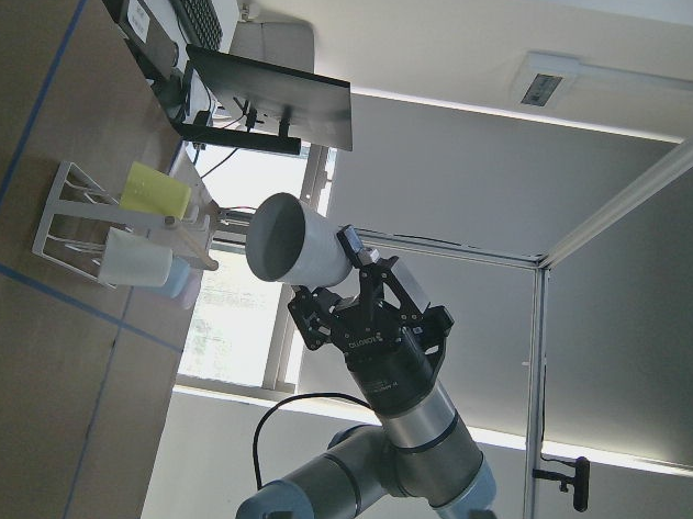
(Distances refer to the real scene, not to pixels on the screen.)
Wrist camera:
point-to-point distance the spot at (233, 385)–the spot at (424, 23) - 1.95 m
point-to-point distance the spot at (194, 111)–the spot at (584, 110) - 2.19 m
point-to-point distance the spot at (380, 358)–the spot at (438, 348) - 0.07 m
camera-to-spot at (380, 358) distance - 0.52 m
